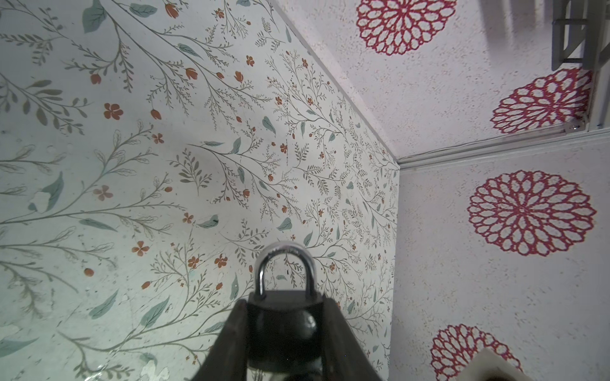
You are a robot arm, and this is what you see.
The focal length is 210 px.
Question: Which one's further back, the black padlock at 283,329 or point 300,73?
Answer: point 300,73

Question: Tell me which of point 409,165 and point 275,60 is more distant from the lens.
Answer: point 409,165

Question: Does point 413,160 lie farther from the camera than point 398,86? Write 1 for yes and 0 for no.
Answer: 1

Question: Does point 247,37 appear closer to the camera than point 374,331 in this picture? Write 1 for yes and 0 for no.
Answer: 1

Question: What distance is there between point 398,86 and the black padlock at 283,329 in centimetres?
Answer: 61.8 centimetres

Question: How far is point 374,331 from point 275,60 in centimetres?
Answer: 60.7 centimetres

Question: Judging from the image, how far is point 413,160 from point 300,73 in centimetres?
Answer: 53.5 centimetres

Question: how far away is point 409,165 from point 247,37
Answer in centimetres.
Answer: 66.0 centimetres

